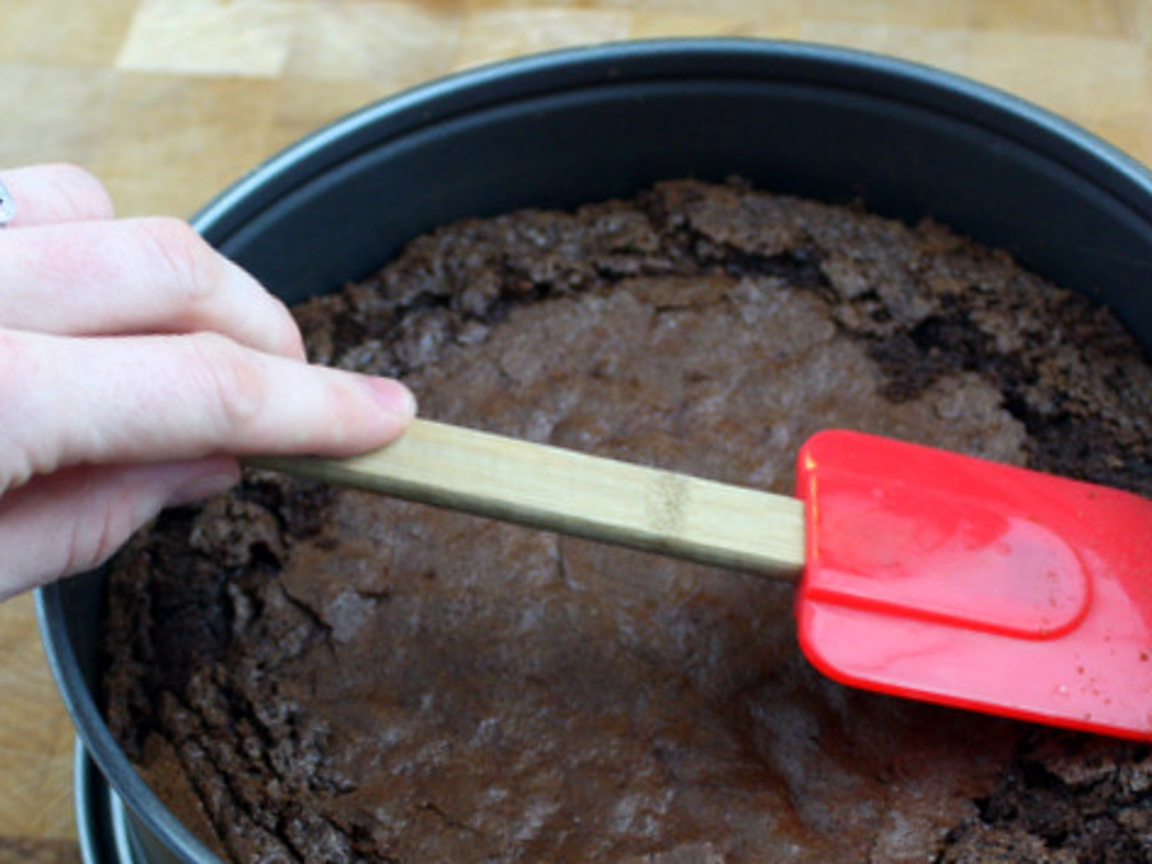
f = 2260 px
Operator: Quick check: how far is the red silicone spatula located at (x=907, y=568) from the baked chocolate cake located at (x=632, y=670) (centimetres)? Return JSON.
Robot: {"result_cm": 5.6}
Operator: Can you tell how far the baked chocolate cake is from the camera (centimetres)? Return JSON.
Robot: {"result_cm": 42.6}
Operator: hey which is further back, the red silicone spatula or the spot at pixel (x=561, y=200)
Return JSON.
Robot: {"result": "spot at pixel (x=561, y=200)"}
